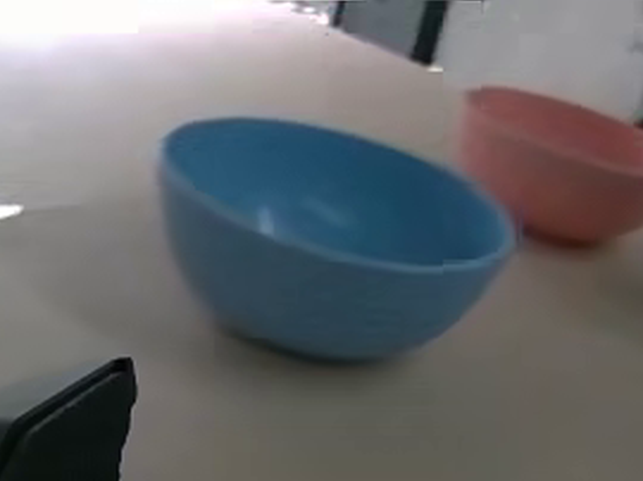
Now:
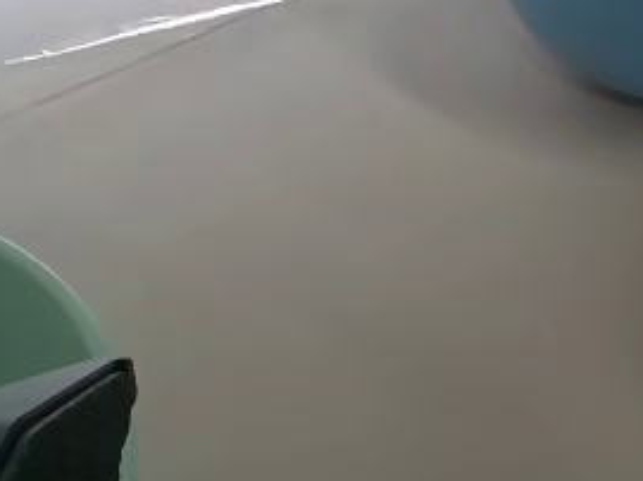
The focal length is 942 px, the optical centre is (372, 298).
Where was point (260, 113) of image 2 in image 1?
out of view
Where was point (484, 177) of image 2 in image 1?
hidden
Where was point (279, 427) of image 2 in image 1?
out of view
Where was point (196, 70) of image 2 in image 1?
out of view
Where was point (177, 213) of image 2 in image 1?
out of view
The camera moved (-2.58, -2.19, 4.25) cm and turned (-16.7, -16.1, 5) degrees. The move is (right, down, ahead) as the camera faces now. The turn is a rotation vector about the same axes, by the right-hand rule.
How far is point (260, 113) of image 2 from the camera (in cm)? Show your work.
In image 1: out of view, so can't triangulate
Depth: about 27.3 cm
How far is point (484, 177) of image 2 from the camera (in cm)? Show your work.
In image 1: hidden, so can't triangulate
Depth: about 24.8 cm
